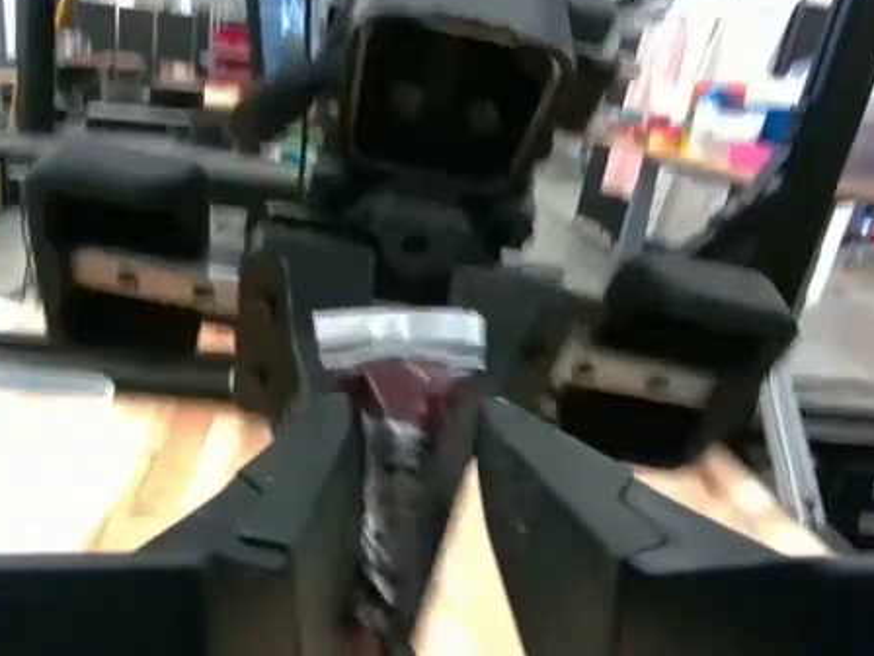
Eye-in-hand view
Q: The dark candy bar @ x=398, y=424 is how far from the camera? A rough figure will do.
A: About 11cm.
